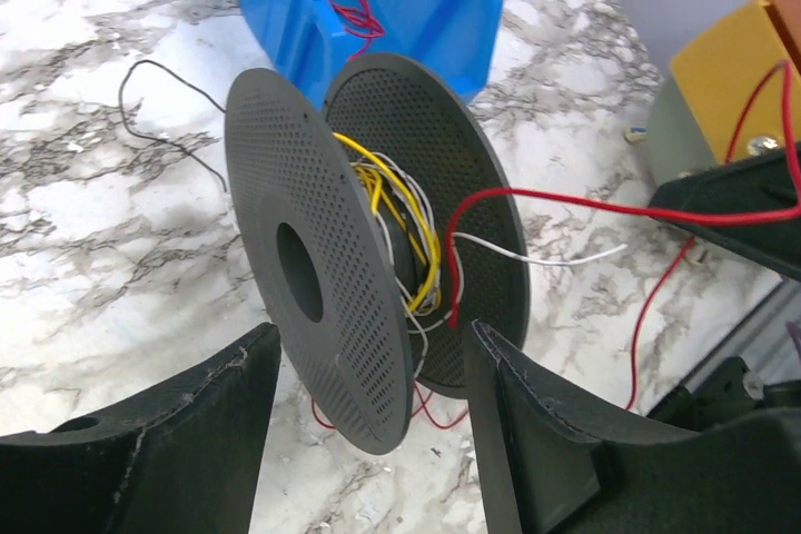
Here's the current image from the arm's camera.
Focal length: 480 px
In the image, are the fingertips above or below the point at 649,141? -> The fingertips appear below the point at 649,141 in the image.
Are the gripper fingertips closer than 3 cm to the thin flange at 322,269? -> nope
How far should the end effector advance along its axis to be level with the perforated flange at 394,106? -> About 13.3 cm, forward only.
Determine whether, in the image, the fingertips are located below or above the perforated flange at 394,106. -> In the image, the fingertips are below the perforated flange at 394,106.
